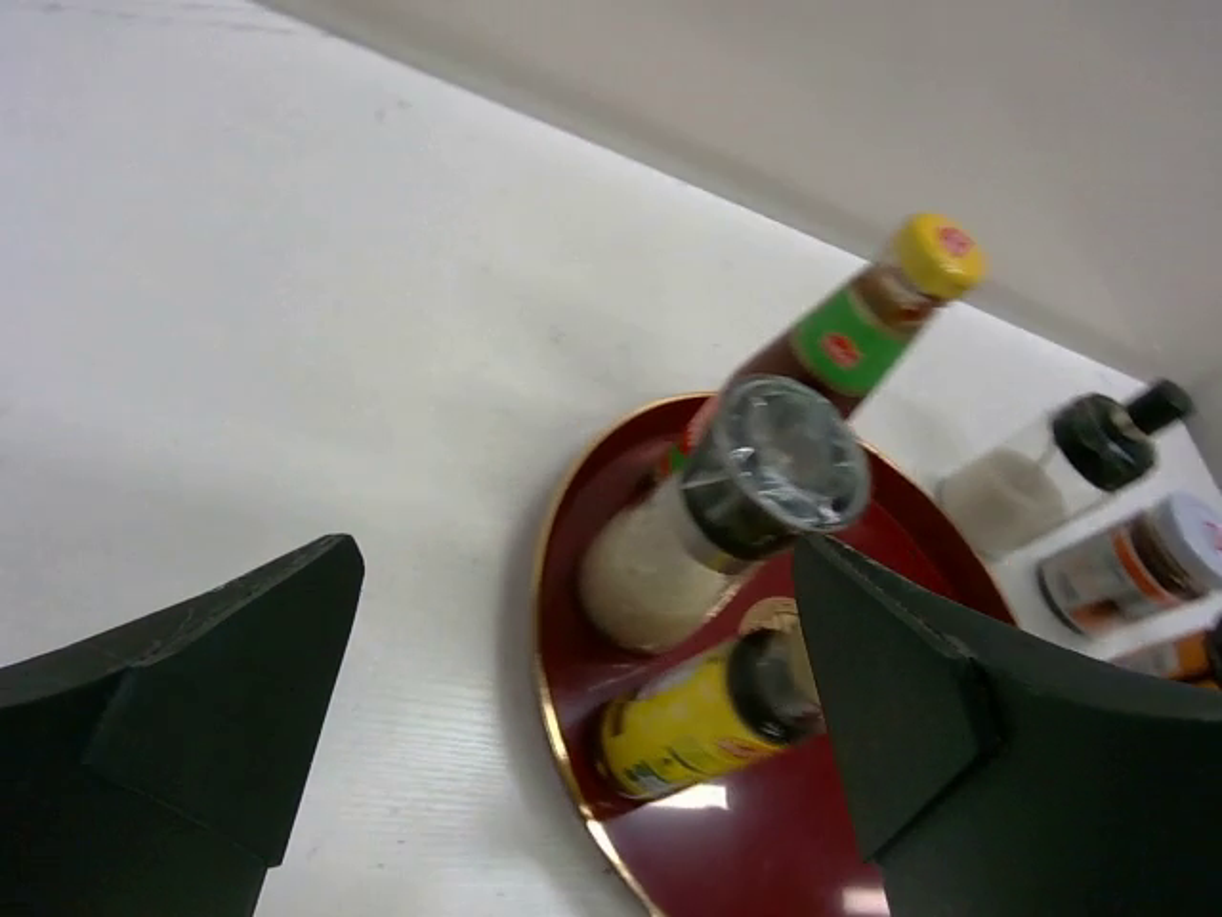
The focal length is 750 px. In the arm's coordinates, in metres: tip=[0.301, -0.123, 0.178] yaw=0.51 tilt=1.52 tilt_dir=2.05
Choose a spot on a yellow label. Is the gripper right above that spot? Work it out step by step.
Yellow label: at (673, 736)
Where the gripper would land: (382, 761)
Offset right in the picture ≈ 0.088 m
Offset up in the picture ≈ 0.004 m
Picture right, in the arm's axes = (cos(yaw), sin(yaw)) = (cos(0.51), sin(0.51)) = (0.873, 0.488)
Picture up, in the arm's axes = (-sin(yaw), cos(yaw)) = (-0.488, 0.873)
Move = offset right × picture right + offset up × picture up = 0.088 × (0.873, 0.488) + 0.004 × (-0.488, 0.873) = (0.075, 0.046) m
Target = tip + move = (0.301, -0.123) + (0.075, 0.046) = (0.376, -0.077) m
Length of the move = √(0.075² + 0.046²) = 0.088 m
Lined up (within 0.02 m)? 0.088 ≥ 0.02, so no
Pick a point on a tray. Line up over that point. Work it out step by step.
Tray: at (757, 841)
Where the gripper would land: (382, 761)
Offset right in the picture ≈ 0.161 m
Offset up in the picture ≈ -0.017 m
Picture right, in the arm's axes = (cos(yaw), sin(yaw)) = (cos(0.51), sin(0.51)) = (0.873, 0.488)
Picture up, in the arm's axes = (-sin(yaw), cos(yaw)) = (-0.488, 0.873)
Move = offset right × picture right + offset up × picture up = 0.161 × (0.873, 0.488) + (-0.017) × (-0.488, 0.873) = (0.149, 0.064) m
Target = tip + move = (0.301, -0.123) + (0.149, 0.064) = (0.450, -0.059) m
Length of the move = √(0.149² + 0.064²) = 0.162 m
Lined up before the move (within 0.02 m)? 0.162 ≥ 0.02, so no
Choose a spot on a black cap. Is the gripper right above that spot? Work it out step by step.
Black cap: at (1165, 402)
Where the gripper would land: (382, 761)
Offset right in the picture ≈ 0.358 m
Offset up in the picture ≈ 0.190 m
Picture right, in the arm's axes = (cos(yaw), sin(yaw)) = (cos(0.51), sin(0.51)) = (0.873, 0.488)
Picture up, in the arm's axes = (-sin(yaw), cos(yaw)) = (-0.488, 0.873)
Move = offset right × picture right + offset up × picture up = 0.358 × (0.873, 0.488) + 0.190 × (-0.488, 0.873) = (0.220, 0.341) m
Target = tip + move = (0.301, -0.123) + (0.220, 0.341) = (0.521, 0.218) m
Length of the move = √(0.220² + 0.341²) = 0.406 m
Lined up (within 0.02 m)? 0.406 ≥ 0.02, so no
